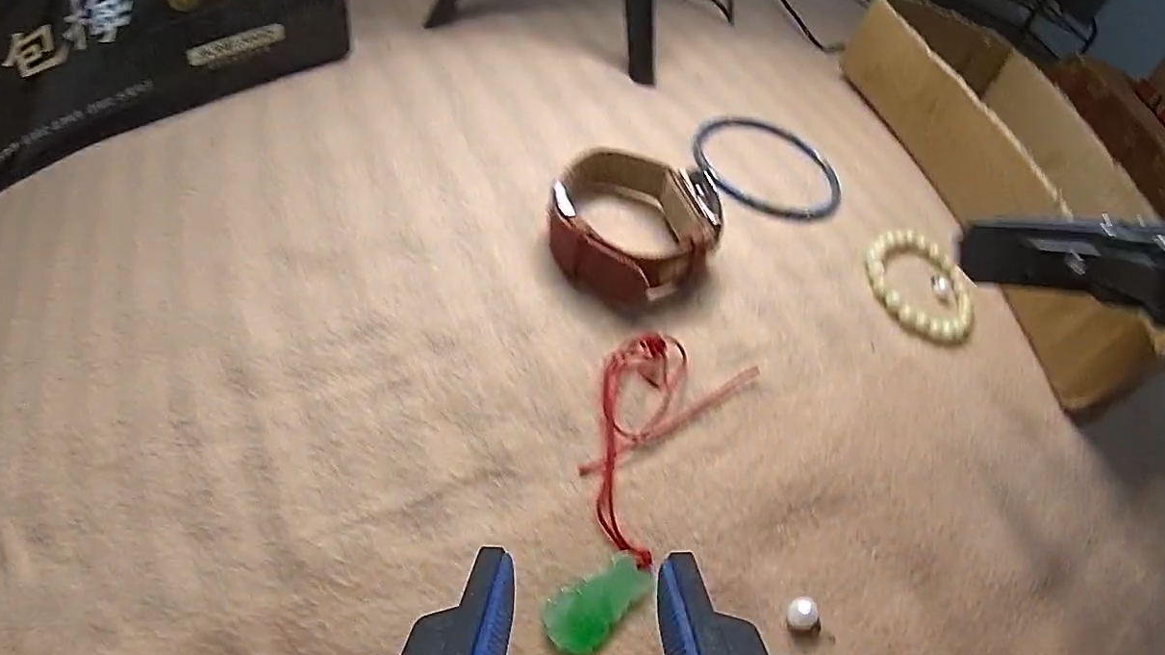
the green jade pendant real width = 1.5 cm
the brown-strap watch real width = 5.5 cm
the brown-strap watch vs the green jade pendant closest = The green jade pendant
